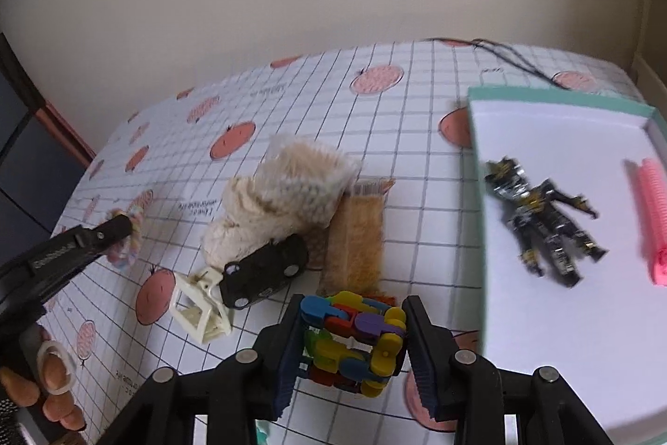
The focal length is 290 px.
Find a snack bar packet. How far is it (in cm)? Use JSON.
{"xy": [357, 243], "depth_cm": 18.4}
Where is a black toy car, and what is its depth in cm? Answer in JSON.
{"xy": [265, 271], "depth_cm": 19.1}
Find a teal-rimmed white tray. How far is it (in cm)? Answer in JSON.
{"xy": [511, 318], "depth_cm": 15.1}
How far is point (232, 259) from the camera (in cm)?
20.2
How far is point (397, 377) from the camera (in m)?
0.155
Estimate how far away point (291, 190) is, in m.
0.190
